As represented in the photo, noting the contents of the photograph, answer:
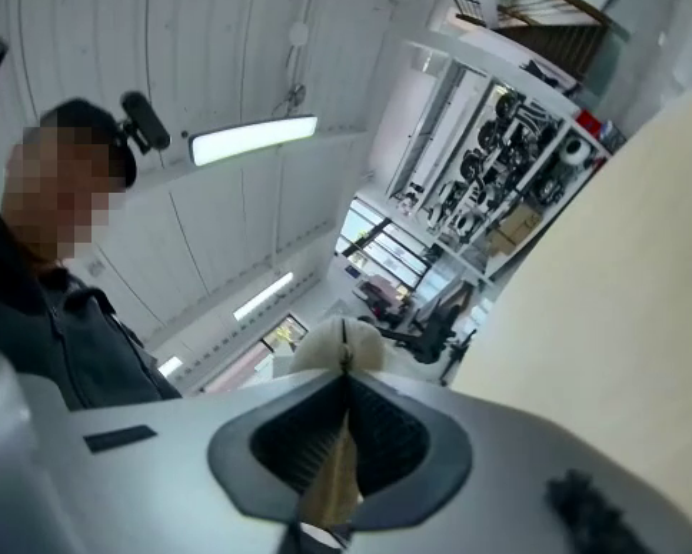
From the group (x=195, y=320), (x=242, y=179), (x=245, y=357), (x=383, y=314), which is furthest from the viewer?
(x=383, y=314)

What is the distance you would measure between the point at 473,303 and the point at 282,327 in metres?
3.917

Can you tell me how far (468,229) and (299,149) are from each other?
7.317ft

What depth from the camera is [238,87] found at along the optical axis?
124.3 centimetres

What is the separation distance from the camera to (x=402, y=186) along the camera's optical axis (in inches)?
114.05

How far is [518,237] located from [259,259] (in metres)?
3.512

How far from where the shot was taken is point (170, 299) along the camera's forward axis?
213.1 cm

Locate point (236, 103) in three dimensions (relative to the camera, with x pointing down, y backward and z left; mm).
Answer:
(-1400, -1336, 904)

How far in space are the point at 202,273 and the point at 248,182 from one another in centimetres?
124.3

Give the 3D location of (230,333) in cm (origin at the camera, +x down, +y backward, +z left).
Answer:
(114.9, -398.6, 229.7)

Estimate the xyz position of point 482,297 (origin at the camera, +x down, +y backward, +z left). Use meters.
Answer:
(0.291, -2.542, -1.786)

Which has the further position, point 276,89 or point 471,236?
point 471,236

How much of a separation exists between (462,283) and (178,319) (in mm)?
4095

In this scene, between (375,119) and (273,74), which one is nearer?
(273,74)

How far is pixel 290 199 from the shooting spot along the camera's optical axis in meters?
2.880

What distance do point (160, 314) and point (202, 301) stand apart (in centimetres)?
60.7

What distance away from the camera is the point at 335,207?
3.979m

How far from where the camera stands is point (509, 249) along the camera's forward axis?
212.5 cm

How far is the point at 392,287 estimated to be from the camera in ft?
18.304

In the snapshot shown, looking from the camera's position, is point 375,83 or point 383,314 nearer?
point 375,83

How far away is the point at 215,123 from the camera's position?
4.350 ft

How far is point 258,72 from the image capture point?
125.3 centimetres

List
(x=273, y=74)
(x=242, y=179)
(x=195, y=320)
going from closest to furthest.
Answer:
(x=273, y=74) → (x=242, y=179) → (x=195, y=320)
